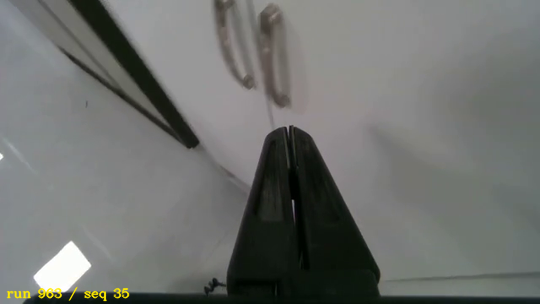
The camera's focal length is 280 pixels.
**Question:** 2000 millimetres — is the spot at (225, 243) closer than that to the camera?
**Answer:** yes

